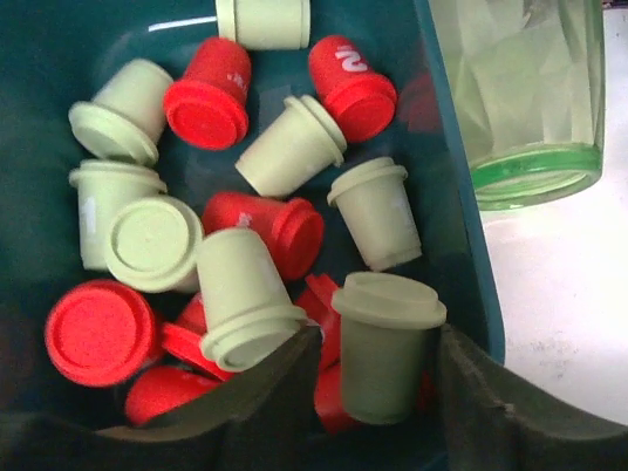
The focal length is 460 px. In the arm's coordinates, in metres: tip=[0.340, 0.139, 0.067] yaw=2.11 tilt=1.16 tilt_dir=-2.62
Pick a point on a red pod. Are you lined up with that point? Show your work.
Red pod: pixel (204, 104)
Going straight down, the gripper lands at: (360, 339)
Offset right in the picture ≈ -0.068 m
Offset up in the picture ≈ 0.103 m
Picture right, in the arm's axes = (cos(yaw), sin(yaw)) = (cos(2.11), sin(2.11)) = (-0.513, 0.858)
Picture up, in the arm's axes = (-sin(yaw), cos(yaw)) = (-0.858, -0.513)
Move = offset right * picture right + offset up * picture up = -0.068 * (-0.513, 0.858) + 0.103 * (-0.858, -0.513) = (-0.053, -0.111) m
Goal = tip + move = (0.340, 0.139) + (-0.053, -0.111) = (0.287, 0.028) m
Distance to move = sqrt((-0.053)^2 + (-0.111)^2) = 0.123 m
Lined up (within 0.02 m)? 0.123 >= 0.02, so no
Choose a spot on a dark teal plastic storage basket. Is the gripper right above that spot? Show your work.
Dark teal plastic storage basket: pixel (61, 47)
Going straight down, the gripper lands at: (360, 339)
Offset right in the picture ≈ -0.133 m
Offset up in the picture ≈ 0.132 m
Picture right, in the arm's axes = (cos(yaw), sin(yaw)) = (cos(2.11), sin(2.11)) = (-0.513, 0.858)
Picture up, in the arm's axes = (-sin(yaw), cos(yaw)) = (-0.858, -0.513)
Move = offset right * picture right + offset up * picture up = -0.133 * (-0.513, 0.858) + 0.132 * (-0.858, -0.513) = (-0.045, -0.182) m
Goal = tip + move = (0.340, 0.139) + (-0.045, -0.182) = (0.295, -0.043) m
Distance to move = sqrt((-0.045)^2 + (-0.182)^2) = 0.187 m
Lined up (within 0.02 m)? 0.187 >= 0.02, so no
